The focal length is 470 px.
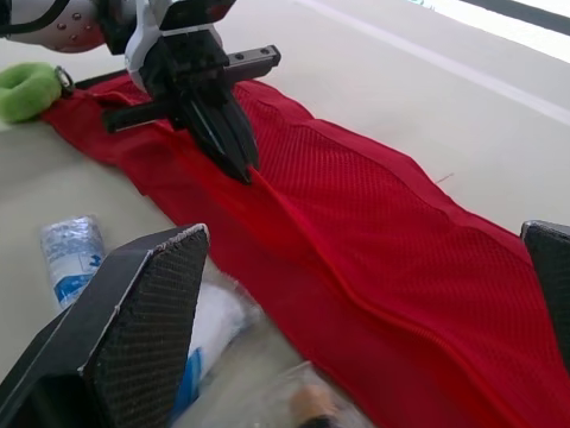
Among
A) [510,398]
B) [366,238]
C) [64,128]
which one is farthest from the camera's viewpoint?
[64,128]

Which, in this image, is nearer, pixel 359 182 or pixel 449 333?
pixel 449 333

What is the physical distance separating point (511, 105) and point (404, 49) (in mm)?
171

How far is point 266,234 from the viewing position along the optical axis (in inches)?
11.25

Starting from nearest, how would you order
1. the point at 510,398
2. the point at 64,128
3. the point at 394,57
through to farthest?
1. the point at 510,398
2. the point at 64,128
3. the point at 394,57

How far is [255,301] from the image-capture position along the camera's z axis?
0.253m

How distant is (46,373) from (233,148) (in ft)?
0.833

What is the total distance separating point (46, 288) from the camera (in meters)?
0.260

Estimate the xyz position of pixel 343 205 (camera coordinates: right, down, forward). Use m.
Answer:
(0.040, -0.006, 0.310)

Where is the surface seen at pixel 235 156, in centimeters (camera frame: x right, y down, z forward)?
(-3.1, -3.7, 30.3)

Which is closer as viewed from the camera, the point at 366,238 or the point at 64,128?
the point at 366,238

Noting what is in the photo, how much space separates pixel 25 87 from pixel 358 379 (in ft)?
1.107

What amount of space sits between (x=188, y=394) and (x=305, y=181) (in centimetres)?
17.2

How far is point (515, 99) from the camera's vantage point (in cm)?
50.7

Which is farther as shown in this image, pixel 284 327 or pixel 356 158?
pixel 356 158

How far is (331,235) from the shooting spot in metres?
0.285

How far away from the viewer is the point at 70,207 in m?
0.307

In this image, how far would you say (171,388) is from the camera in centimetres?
8.0

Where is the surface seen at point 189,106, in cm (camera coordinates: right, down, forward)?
(-6.1, -6.9, 30.3)

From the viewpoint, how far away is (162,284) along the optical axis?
7.8cm

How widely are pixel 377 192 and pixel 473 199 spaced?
80mm

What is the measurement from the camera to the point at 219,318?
22.5 cm

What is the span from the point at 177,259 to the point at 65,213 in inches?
9.69
